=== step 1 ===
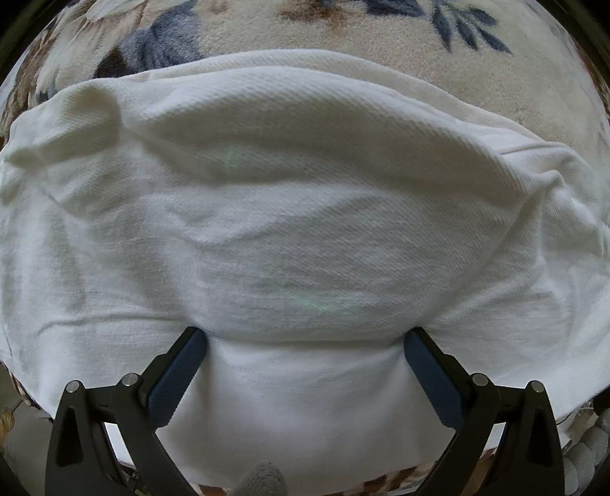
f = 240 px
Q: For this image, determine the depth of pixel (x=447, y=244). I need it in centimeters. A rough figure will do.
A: 9cm
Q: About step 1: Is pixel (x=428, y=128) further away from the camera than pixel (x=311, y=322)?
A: no
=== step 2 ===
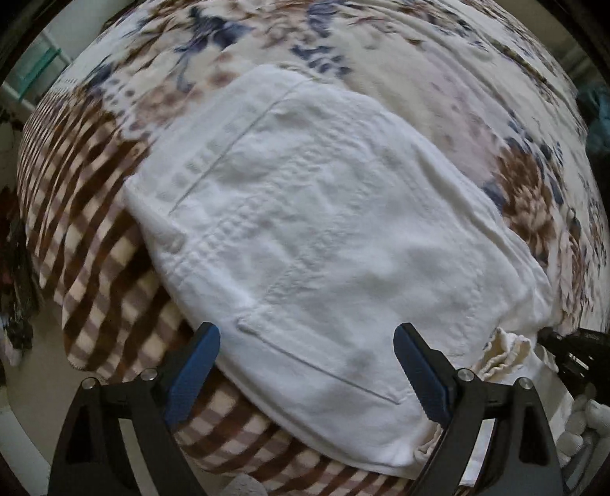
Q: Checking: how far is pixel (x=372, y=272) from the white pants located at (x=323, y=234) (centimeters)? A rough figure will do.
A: 4cm
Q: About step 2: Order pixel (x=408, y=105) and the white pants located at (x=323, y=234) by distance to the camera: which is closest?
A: the white pants located at (x=323, y=234)
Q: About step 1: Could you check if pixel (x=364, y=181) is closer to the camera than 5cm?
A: no
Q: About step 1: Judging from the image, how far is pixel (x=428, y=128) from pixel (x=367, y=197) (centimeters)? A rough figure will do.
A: 3cm
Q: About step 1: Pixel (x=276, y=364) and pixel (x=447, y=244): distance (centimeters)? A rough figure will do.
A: 9cm
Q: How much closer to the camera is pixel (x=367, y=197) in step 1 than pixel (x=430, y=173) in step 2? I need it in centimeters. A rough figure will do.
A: 8cm
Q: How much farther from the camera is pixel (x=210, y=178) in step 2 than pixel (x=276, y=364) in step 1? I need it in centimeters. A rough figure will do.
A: 3cm
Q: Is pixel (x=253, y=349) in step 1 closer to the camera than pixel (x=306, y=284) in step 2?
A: yes
